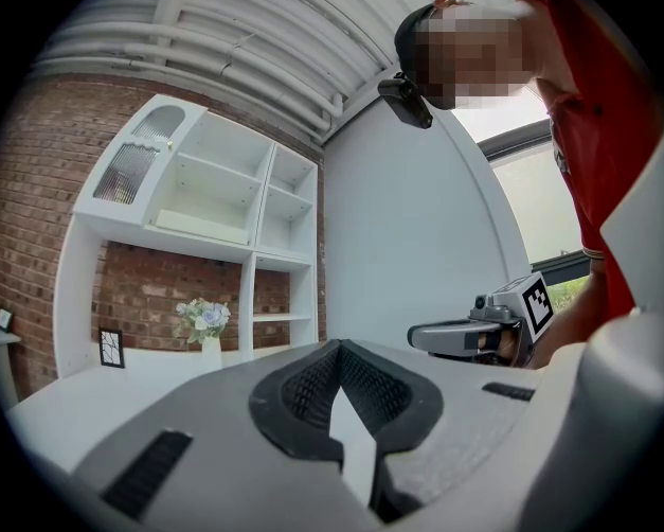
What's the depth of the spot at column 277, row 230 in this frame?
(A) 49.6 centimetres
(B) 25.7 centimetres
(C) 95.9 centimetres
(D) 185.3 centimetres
(C)
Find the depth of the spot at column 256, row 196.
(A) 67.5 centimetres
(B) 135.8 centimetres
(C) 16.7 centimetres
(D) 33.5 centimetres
(A)
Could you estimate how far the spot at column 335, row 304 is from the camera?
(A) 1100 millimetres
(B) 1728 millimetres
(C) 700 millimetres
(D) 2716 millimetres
(A)
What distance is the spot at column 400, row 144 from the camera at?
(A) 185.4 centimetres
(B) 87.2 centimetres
(B)
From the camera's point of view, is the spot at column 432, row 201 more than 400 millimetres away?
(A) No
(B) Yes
(B)
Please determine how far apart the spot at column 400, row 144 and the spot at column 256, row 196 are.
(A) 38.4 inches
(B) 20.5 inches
(A)
